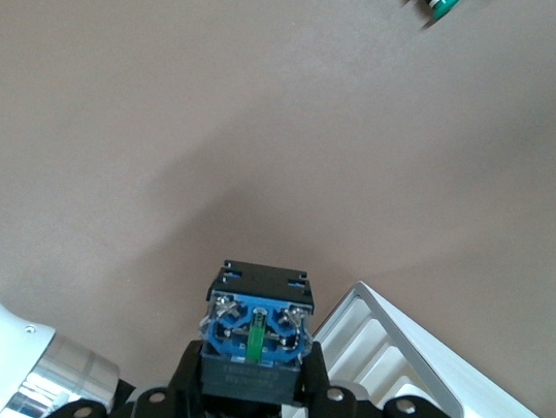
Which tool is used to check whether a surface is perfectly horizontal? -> A spirit level
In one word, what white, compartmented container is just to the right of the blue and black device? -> Tray
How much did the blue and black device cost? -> The photo can't tell us its price.
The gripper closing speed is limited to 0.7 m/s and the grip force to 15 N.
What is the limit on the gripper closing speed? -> 0.7 m/s
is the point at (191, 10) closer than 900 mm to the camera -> Yes
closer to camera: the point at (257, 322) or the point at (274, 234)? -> point at (257, 322)
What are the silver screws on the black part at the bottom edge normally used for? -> Fastening parts together
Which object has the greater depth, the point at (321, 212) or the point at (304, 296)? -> point at (321, 212)
